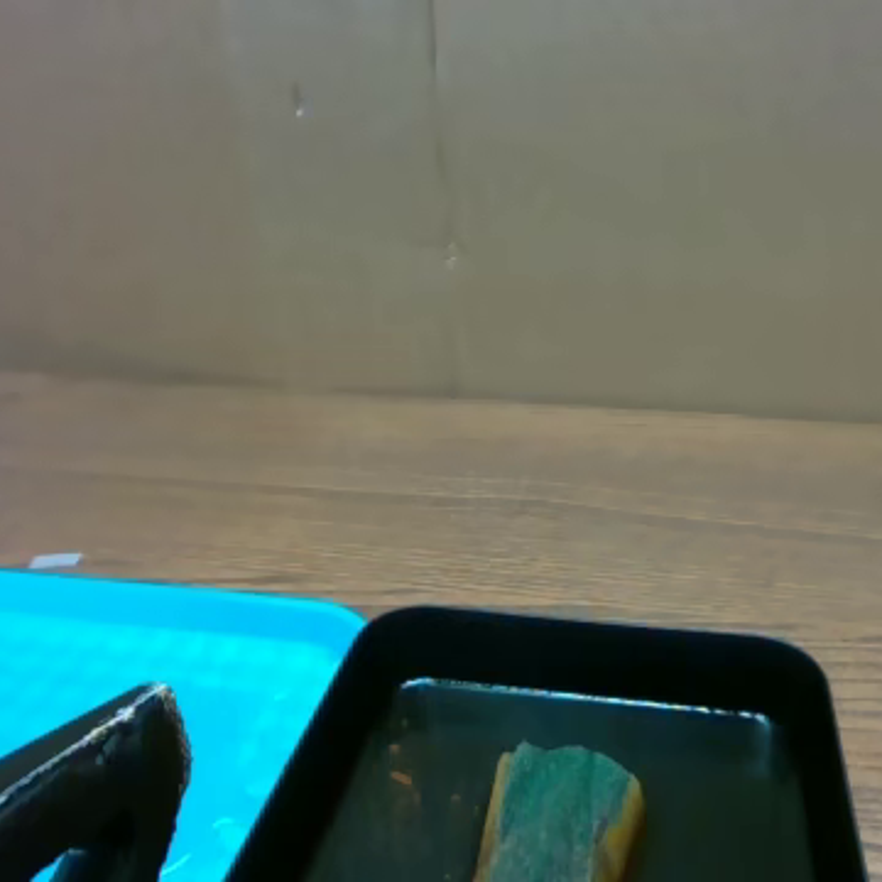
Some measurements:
[INFO] gap fingertips the black tray at <701, 706>: 26.2 cm
